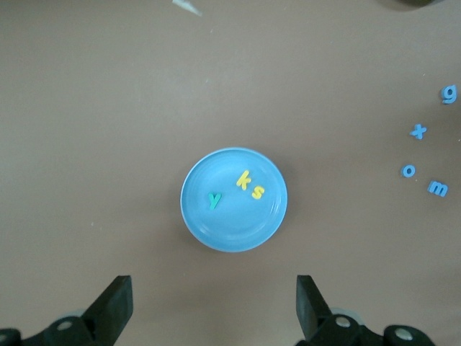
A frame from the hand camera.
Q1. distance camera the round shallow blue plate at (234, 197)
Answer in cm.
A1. 53.1 centimetres

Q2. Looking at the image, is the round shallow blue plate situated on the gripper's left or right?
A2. Right

